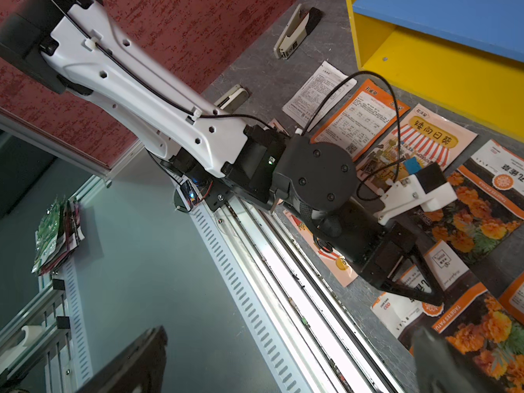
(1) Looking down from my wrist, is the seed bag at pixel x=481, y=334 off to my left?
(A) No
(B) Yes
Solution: A
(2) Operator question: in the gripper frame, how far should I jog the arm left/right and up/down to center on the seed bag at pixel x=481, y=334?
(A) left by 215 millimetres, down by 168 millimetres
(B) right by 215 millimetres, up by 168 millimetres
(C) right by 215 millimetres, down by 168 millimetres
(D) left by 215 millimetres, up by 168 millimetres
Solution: C
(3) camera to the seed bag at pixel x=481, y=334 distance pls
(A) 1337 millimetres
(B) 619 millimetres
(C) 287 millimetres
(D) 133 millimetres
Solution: C
